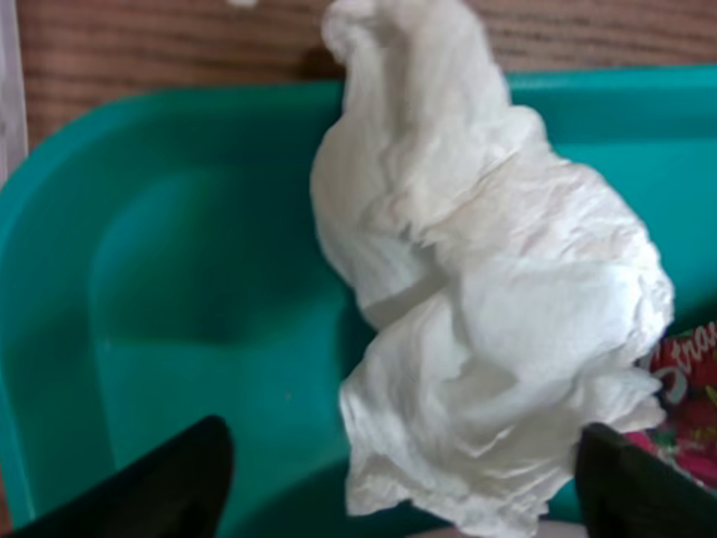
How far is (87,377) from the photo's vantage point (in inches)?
4.70

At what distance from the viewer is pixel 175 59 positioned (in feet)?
0.364

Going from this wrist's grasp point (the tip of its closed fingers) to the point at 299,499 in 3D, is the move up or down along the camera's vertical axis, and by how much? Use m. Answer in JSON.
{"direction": "down", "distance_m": 0.027}

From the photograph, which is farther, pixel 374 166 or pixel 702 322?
pixel 702 322

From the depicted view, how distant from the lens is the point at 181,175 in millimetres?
112

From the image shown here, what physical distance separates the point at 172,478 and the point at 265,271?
52mm

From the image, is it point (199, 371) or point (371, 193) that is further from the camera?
point (199, 371)

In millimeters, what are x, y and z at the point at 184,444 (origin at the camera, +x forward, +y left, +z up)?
(82, 28, -29)

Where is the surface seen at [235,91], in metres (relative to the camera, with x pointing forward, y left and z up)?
(0.095, 0.023, 0.034)

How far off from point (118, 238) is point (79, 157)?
0.022m

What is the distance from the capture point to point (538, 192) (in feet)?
0.297

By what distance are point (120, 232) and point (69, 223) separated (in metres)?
0.010

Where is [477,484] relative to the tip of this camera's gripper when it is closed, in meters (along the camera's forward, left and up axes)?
(0.007, -0.017, -0.012)

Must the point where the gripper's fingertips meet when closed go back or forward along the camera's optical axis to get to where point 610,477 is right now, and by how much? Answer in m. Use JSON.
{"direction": "back", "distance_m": 0.017}

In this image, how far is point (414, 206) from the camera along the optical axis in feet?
0.296

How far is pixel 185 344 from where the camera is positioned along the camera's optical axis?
12.1 centimetres

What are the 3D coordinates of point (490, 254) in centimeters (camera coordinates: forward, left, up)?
(8.8, -2.4, 0.3)

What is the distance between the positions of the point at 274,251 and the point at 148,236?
2.8cm

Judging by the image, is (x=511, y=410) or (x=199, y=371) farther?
(x=199, y=371)

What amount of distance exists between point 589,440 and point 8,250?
118 millimetres

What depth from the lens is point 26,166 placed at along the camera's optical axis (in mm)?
98

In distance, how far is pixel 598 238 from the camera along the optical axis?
8.9 centimetres

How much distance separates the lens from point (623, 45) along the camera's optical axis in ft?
0.359

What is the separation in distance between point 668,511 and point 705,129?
9.1 cm

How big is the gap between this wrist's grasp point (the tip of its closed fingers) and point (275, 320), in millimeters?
43
